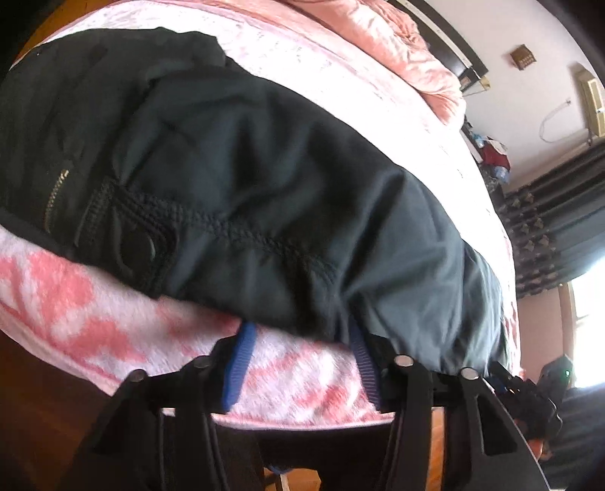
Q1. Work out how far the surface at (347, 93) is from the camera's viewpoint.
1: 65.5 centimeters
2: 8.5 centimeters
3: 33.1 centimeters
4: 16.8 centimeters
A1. 3

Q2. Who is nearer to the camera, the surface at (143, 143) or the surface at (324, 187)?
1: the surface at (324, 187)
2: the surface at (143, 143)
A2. 2

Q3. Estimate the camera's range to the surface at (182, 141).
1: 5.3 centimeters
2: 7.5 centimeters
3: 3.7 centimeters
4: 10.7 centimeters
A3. 4

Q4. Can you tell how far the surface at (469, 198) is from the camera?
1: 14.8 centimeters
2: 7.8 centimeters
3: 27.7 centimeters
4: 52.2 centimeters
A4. 4

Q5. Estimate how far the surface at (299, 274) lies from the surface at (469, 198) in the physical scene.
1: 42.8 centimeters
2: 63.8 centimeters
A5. 2

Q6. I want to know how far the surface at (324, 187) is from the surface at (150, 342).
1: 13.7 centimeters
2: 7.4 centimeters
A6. 1

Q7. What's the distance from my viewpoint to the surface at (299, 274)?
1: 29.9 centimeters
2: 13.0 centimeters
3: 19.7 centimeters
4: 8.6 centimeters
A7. 2

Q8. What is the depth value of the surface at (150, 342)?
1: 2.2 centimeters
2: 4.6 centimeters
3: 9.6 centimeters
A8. 3

